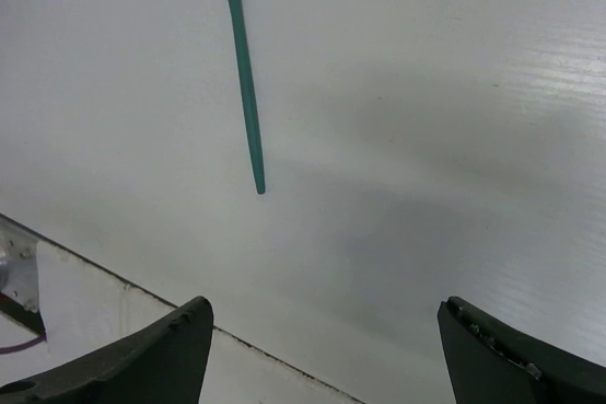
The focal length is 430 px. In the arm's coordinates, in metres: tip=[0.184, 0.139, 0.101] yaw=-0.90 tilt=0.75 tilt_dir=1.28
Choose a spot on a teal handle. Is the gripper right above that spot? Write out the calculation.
Teal handle: at (252, 134)
Spot straight below the gripper: (421, 234)
Offset right in the image ≈ -0.114 m
Offset up in the image ≈ 0.057 m
Image right, in the arm's axes = (cos(yaw), sin(yaw)) = (cos(-0.90), sin(-0.90)) = (0.622, -0.783)
Image up, in the arm's axes = (-sin(yaw), cos(yaw)) = (0.783, 0.622)
Move = offset right × image right + offset up × image up = -0.114 × (0.622, -0.783) + 0.057 × (0.783, 0.622) = (-0.026, 0.125) m
Goal = tip + move = (0.184, 0.139) + (-0.026, 0.125) = (0.158, 0.264) m
Length of the move = √((-0.026)² + 0.125²) = 0.128 m
Lined up (within 0.02 m)? 0.128 ≥ 0.02, so no
